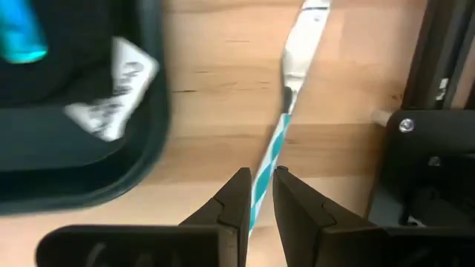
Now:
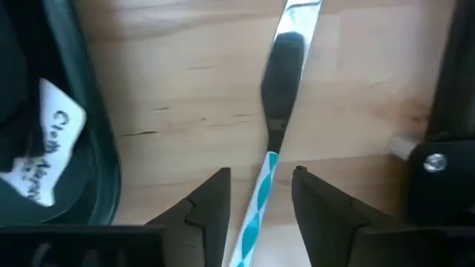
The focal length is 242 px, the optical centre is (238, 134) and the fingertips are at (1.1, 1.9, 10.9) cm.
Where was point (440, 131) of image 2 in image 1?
[411, 104]
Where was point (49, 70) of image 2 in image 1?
[123, 28]
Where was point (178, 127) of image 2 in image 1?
[213, 88]
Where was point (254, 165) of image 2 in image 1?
[270, 125]
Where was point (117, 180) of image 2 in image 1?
[164, 132]
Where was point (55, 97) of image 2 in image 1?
[128, 51]
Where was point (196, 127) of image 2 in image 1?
[227, 89]
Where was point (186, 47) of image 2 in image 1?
[228, 23]
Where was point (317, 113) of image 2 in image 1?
[322, 86]
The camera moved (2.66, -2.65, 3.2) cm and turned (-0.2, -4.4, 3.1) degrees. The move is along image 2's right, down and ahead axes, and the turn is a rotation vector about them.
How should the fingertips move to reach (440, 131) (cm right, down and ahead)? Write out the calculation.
Match in image 1: (411, 104)
Lens distortion: small
Corrected for the turn = (411, 104) rotated by (0.2, 4.4, -3.1) degrees = (439, 91)
Disparity in y = 91 − 131 = -40 px
Pixels from centre = 91 − 134 = -43 px
Depth = (focal length × move down − pixels from centre × move ahead) / disparity = (242 × (-2.65) − (-43) × 3.2) / (-40) = (-641.3 − (-137.6)) / (-40) = -503.7 / (-40) = 12.6 cm
Right of the camera ≈ 10.7 cm
Down from the camera ≈ -0.2 cm
Offset = (right, down, depth) − fingertips = (10.7, -0.2, 12.6) − (1.1, 1.9, 10.9) = (9.6, -2.1, 1.7) cm
If I closed now, would that point be between the fingertips? no
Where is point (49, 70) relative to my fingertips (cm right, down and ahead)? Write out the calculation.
Match in image 1: (123, 28)
Lens distortion: small
Corrected for the turn = (123, 28) rotated by (0.2, 4.4, -3.1) degrees = (140, 36)
Disparity in x = 140 − 49 = 91 px
Pixels from centre = 140 − 238 = -98 px
Depth = (focal length × move right − pixels from centre × move ahead) / disparity = (242 × 2.66 − (-98) × 3.2) / 91 = (643.72 − (-313.6)) / 91 = 957.32 / 91 = 10.5 cm
Right of the camera = (x − centre x) × depth / focal length = (49 − 238) × 10.5 / 242 = -8.2 cm
Down from the camera = (y − centre y) × depth / focal length = (70 − 134) × 10.5 / 242 = -2.8 cm
Offset = (right, down, depth) − fingertips = (-8.2, -2.8, 10.5) − (1.1, 1.9, 10.9) = (-9.3, -4.7, -0.4) cm
If I closed now, would that point be between the fingertips? no
